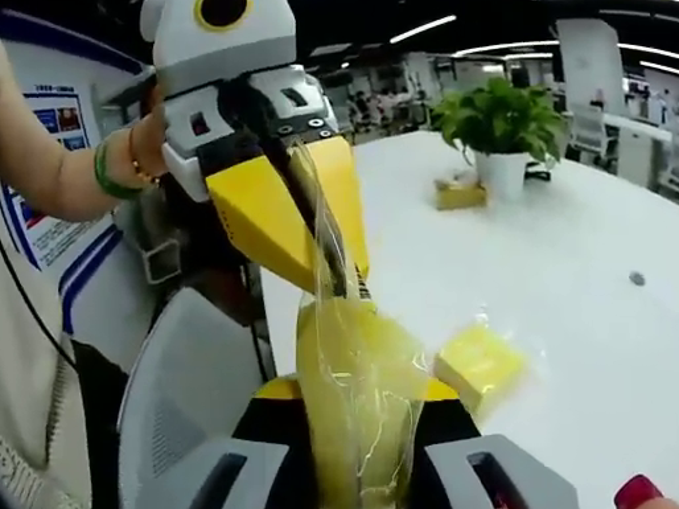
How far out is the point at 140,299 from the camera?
1.637m

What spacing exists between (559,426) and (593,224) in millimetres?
505

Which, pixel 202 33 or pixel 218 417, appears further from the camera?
pixel 218 417

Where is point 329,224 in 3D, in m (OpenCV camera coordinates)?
(-0.002, -0.008, 0.070)

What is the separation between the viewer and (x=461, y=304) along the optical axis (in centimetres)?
38.6

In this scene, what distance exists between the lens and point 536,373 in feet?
0.821

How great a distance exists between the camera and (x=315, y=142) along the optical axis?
0.324 feet

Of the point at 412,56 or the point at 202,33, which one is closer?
the point at 202,33

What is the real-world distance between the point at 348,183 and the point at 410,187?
816 millimetres

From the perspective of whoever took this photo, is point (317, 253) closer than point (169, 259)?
Yes

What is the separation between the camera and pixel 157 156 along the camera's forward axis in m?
0.177

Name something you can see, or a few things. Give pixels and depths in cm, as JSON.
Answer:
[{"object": "white table", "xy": [579, 295], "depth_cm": 31.4}, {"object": "yellow silicone block", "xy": [354, 421], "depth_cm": 6.2}, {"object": "grey chair", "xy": [175, 388], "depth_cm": 23.6}, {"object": "potted plant", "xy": [502, 123], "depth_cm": 48.3}, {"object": "small yellow box", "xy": [459, 192], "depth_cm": 62.3}]

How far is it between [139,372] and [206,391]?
0.281 ft

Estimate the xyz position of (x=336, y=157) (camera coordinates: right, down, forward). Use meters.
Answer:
(-0.001, -0.034, 0.093)

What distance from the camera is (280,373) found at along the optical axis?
36.2 centimetres

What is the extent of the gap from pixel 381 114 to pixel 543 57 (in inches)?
138.06

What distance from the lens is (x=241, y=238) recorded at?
8.2 cm

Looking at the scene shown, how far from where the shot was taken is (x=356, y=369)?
0.066 meters
